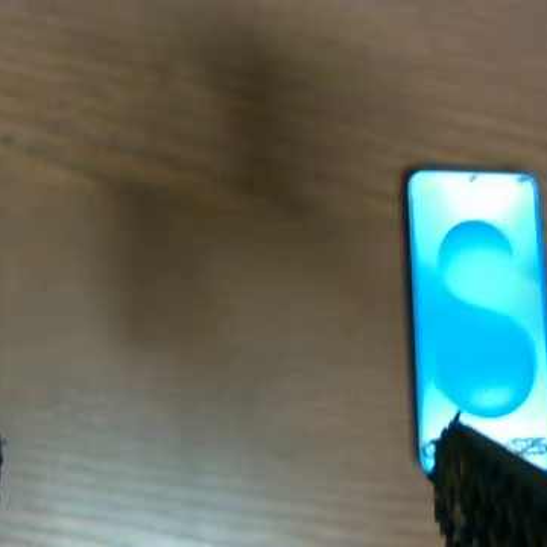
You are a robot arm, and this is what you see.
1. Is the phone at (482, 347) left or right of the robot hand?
Right.
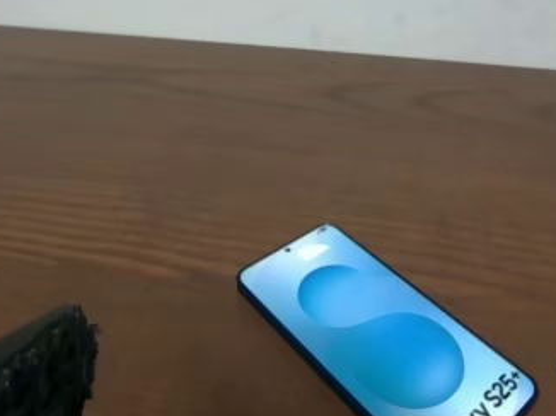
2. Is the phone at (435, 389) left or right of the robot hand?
Right.
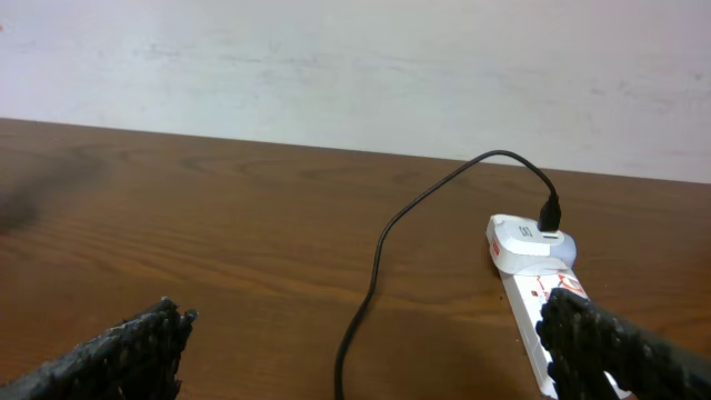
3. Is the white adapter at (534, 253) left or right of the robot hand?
Right.
